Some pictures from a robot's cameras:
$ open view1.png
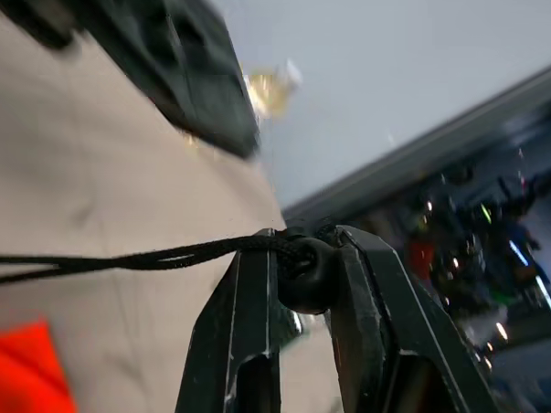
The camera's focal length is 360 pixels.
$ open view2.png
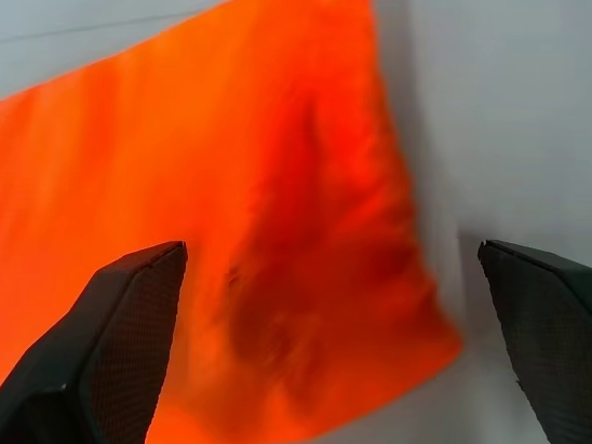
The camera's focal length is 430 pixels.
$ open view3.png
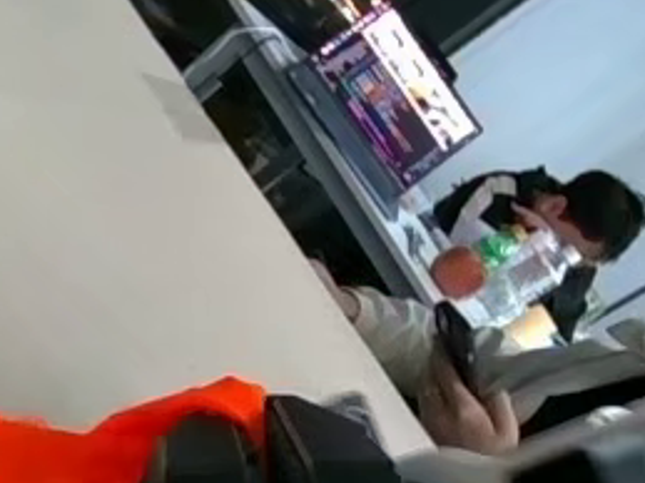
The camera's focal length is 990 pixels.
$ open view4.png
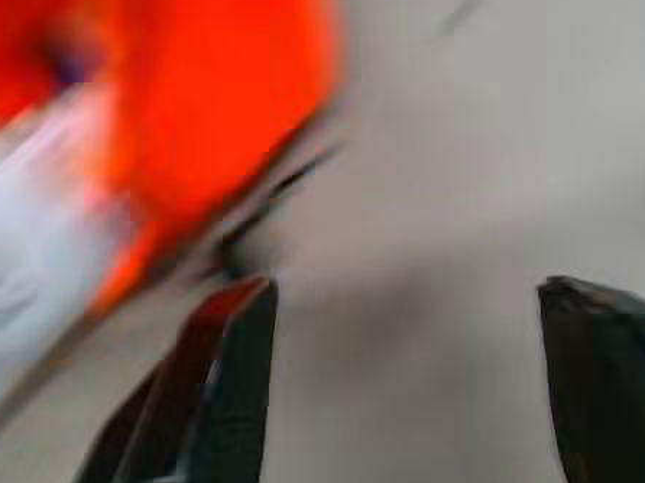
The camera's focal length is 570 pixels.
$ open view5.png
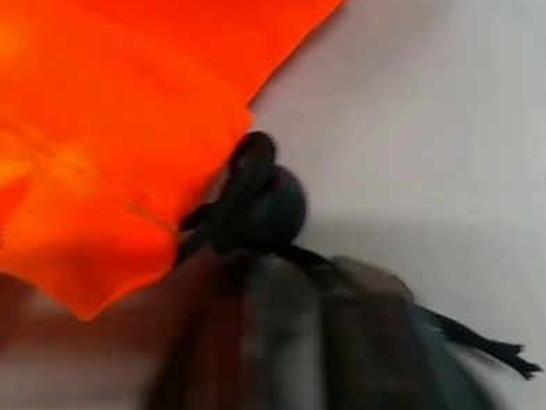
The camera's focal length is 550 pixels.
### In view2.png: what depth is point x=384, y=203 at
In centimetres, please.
11.7 cm

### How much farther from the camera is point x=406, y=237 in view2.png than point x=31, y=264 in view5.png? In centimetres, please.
4.5 cm

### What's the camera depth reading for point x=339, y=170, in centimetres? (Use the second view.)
12.3 cm

